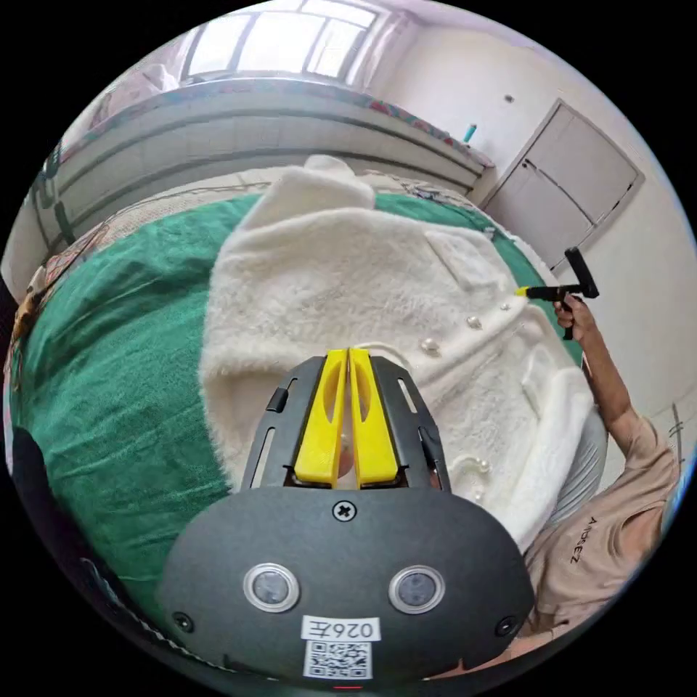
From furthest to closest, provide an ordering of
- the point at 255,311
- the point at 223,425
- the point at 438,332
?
the point at 438,332
the point at 255,311
the point at 223,425

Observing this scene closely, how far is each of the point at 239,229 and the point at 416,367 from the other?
264 millimetres

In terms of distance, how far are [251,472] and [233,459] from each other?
0.095 meters

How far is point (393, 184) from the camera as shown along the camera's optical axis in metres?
0.525

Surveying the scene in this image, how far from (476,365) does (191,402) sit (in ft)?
1.090

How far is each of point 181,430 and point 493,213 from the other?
282.2cm

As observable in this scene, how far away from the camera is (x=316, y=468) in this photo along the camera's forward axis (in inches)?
2.50

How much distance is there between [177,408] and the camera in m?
0.139

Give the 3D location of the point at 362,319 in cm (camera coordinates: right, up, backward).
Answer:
(1.2, 4.0, -22.2)

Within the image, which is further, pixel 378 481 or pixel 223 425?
pixel 223 425

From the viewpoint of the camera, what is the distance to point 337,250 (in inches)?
9.12

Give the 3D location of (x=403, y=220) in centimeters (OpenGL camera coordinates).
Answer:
(8.9, 23.4, -30.2)

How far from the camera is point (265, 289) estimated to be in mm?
185

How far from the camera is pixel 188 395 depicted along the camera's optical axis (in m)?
0.147

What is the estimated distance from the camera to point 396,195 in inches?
17.38

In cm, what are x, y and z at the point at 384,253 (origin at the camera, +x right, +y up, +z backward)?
(4.6, 14.4, -26.7)

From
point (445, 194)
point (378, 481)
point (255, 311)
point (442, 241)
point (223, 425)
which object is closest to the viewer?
point (378, 481)

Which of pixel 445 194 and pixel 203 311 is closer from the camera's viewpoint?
pixel 203 311

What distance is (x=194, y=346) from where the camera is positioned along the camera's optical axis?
16.7cm

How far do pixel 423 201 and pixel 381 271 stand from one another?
441 millimetres

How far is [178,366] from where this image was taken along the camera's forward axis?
0.154 m

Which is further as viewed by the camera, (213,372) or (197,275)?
(197,275)

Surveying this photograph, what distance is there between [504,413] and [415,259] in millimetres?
272
